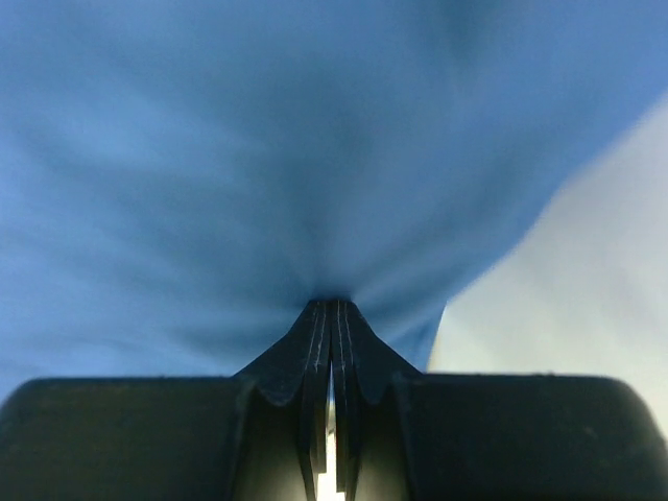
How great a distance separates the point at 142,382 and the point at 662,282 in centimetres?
16.0

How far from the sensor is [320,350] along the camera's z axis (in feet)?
0.301

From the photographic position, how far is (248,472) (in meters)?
0.031

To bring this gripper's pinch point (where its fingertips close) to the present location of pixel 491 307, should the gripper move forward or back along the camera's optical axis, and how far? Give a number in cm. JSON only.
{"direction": "forward", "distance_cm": 3.6}

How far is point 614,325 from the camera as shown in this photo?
14.6 centimetres

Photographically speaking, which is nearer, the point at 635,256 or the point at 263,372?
the point at 263,372

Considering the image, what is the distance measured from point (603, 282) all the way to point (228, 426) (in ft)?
0.521

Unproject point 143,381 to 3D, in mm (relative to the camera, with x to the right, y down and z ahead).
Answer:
(-15, 11, 33)

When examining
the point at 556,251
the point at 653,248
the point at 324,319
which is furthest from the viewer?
the point at 556,251

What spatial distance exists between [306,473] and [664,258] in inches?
5.36

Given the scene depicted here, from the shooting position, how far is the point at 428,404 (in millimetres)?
32

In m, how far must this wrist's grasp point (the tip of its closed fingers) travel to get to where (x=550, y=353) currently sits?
0.097

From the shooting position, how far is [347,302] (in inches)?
5.24

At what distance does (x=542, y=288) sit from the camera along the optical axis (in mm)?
167

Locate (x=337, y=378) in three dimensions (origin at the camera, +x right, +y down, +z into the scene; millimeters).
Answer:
(1, 25, 78)

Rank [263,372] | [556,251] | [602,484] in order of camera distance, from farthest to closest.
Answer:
1. [556,251]
2. [263,372]
3. [602,484]

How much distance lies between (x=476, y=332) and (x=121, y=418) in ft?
0.606

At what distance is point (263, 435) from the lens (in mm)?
35

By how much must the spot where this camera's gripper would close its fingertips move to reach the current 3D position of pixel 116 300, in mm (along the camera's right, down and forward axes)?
(-98, 5, 42)

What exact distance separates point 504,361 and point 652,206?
8.7cm

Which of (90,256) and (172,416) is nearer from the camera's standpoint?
(172,416)

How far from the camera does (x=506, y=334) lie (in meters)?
0.182

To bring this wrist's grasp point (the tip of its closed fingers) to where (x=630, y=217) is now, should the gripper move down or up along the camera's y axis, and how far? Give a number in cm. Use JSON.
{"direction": "up", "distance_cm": 2.9}

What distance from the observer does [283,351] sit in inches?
3.57

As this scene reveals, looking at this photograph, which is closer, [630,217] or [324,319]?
[324,319]

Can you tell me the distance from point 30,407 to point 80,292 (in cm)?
17.8

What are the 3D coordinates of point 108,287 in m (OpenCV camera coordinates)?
(-0.102, 0.018, 0.187)
